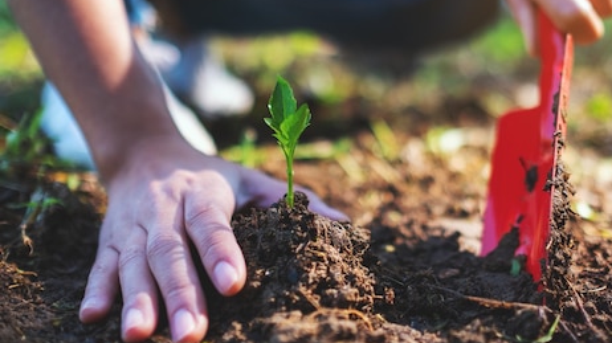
the small green sprout @ (288, 127) depth (from camera) (centimeters) = 61
real length of the small green sprout @ (288, 127) (centimeters) = 7
3D distance between the red garden shovel @ (529, 155) and the small green sprout @ (288, 127) (centimeters) = 19
